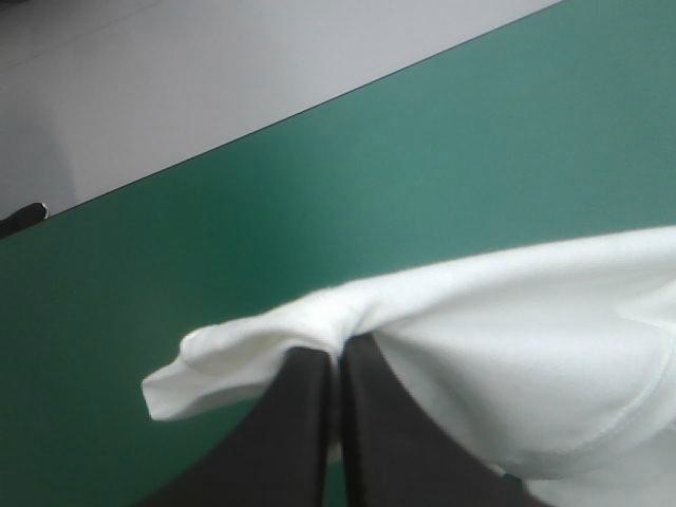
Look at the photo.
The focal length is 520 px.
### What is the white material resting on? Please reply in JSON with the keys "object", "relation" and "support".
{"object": "white cloth-like material", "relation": "on", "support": "green surface"}

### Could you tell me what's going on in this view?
A crumpled piece of white, cloth-like material lies across a green surface, reaching in from the right. Dark, blurry shapes that look like the gripper's tips come up from the bottom and meet the material. Beyond the green surface is a plain greyish area, with a small dark object near the edge on the left.

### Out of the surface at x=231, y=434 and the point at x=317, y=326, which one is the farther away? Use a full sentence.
Between the surface at x=231, y=434 and the point at x=317, y=326, the object deeper in the scene is the point at x=317, y=326.

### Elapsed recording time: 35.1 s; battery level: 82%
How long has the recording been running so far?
The recording has been running for 35.1 s.

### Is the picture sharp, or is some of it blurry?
Partly blurry, especially near the bottom

